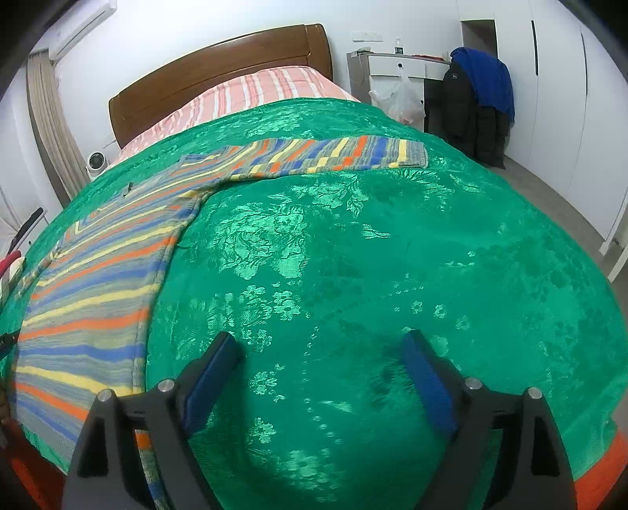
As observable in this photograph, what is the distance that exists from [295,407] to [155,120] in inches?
79.96

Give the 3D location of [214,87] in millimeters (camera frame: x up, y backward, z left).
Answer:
(1170, -1127, 656)

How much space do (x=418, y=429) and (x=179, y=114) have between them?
1.822 meters

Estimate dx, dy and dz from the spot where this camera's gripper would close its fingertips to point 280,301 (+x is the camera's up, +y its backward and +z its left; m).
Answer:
(0.019, -0.001, 0.020)

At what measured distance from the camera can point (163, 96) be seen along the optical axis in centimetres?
115.8

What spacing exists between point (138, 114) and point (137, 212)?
1.813m

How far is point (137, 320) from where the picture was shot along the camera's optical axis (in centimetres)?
13.3

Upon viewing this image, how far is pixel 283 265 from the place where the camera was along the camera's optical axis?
0.149 m

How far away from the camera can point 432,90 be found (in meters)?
1.189

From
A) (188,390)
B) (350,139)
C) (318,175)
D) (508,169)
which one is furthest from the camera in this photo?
(508,169)

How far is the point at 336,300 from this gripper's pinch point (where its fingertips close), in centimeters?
2.3

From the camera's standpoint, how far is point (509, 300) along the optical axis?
103mm

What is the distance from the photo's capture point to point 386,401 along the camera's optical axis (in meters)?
0.088

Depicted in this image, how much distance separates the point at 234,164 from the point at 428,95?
1.662 meters

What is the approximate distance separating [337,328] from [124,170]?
0.893 metres

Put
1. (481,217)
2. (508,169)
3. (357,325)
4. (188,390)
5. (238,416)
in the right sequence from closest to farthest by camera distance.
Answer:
1. (188,390)
2. (238,416)
3. (357,325)
4. (481,217)
5. (508,169)

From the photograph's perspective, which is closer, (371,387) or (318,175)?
(371,387)

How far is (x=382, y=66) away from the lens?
41.56 inches

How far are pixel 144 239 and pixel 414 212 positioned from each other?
0.820 feet

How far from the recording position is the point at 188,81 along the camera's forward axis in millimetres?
1145

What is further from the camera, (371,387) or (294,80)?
(294,80)

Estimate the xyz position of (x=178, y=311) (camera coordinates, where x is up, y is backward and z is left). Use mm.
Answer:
(-26, -136, 88)

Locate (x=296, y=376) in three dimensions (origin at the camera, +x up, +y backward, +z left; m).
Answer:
(-0.048, -0.101, 0.009)

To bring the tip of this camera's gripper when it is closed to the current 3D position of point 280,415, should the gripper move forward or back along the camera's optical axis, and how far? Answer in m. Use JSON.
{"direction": "back", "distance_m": 0.040}

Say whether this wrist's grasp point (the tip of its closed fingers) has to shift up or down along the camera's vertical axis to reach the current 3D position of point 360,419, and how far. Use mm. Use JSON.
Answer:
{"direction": "down", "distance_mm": 24}

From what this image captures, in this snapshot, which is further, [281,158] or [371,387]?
[281,158]

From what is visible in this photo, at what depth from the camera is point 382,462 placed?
2.75 inches
